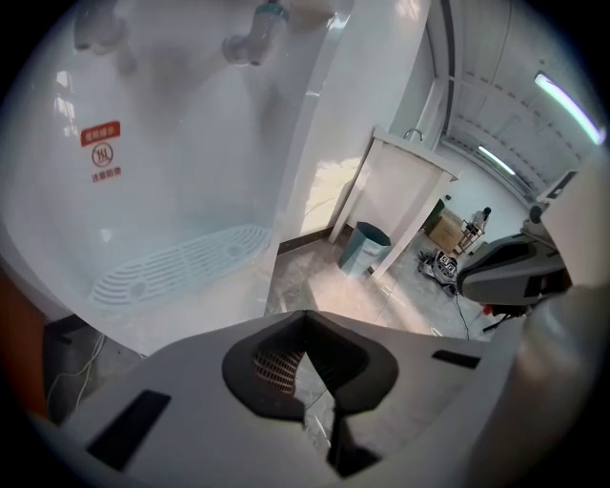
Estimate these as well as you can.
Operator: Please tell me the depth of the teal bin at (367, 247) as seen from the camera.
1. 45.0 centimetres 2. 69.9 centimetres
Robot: 2
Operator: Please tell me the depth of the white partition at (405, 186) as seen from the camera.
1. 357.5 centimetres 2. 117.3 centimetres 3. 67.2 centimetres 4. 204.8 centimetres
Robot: 3
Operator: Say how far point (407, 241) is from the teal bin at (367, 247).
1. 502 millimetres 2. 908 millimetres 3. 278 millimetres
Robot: 3
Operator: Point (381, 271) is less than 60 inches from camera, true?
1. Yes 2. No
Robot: 1
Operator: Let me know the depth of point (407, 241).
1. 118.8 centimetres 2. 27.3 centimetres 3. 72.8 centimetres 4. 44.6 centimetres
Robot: 3
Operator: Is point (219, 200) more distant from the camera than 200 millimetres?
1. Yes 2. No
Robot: 2
